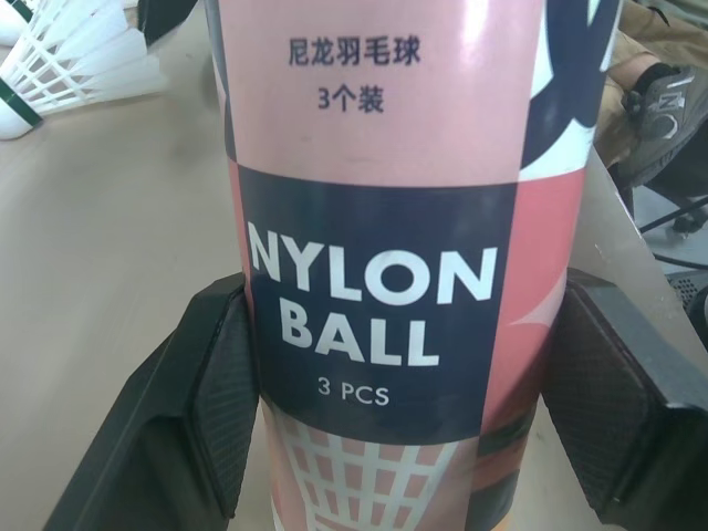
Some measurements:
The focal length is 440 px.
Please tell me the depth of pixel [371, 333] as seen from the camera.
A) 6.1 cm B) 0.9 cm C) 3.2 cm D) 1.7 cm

A

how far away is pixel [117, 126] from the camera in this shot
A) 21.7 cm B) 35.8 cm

A

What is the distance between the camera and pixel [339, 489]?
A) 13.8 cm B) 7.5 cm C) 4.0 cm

B

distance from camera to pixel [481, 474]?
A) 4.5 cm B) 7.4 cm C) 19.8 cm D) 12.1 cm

B

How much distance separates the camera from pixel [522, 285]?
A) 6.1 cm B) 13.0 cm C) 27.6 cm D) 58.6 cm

A

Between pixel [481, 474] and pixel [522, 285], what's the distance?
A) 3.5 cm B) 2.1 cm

A

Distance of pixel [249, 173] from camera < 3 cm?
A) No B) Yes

A

